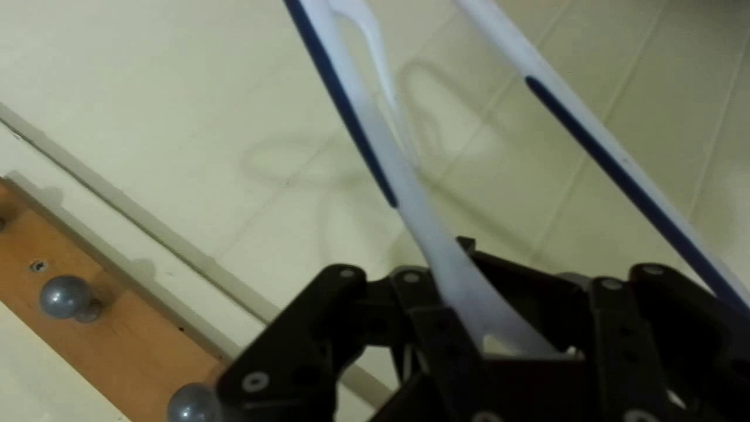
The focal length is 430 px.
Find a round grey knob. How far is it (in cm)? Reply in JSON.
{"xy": [66, 296], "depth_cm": 19.1}
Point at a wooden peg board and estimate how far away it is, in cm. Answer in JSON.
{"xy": [131, 352], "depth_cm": 20.6}
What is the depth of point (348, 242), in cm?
28.9
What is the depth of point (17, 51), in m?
0.349
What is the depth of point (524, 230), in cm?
30.3
